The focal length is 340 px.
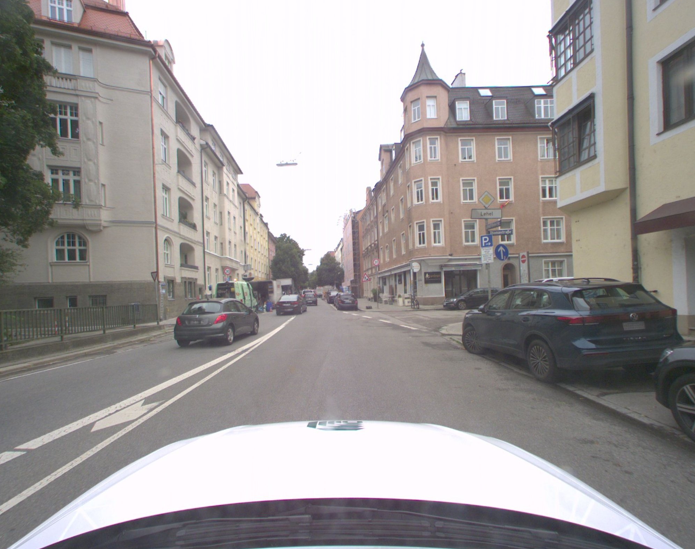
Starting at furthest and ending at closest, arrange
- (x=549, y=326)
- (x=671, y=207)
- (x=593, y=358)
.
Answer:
1. (x=671, y=207)
2. (x=549, y=326)
3. (x=593, y=358)

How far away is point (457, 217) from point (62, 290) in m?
28.3

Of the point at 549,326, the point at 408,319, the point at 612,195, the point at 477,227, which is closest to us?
the point at 549,326

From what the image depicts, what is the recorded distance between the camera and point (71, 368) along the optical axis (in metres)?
7.52

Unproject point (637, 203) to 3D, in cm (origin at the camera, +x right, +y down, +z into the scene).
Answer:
(799, -191, 992)

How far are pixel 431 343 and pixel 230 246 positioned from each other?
35.7 meters

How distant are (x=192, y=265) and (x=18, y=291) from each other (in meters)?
12.2

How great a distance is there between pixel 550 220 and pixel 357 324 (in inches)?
858

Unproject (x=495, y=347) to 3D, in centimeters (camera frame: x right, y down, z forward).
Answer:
(313, 156, 733)

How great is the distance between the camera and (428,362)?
721 cm

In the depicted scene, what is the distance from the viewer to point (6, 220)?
1031 centimetres

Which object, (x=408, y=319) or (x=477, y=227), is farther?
(x=477, y=227)

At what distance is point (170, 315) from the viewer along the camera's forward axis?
79.2 feet

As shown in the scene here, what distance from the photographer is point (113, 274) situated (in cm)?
2138

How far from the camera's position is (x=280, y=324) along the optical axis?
16.9 meters

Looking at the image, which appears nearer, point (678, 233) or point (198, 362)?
point (198, 362)

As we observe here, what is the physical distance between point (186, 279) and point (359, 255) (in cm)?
4055

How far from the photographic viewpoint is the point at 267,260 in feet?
247

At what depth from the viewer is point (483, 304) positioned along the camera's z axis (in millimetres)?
7853

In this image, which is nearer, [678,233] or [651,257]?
[678,233]

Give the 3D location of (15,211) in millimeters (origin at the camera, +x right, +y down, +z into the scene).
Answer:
(-11035, -2066, 10825)

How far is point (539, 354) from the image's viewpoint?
19.2ft

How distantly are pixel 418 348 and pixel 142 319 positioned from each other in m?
11.9
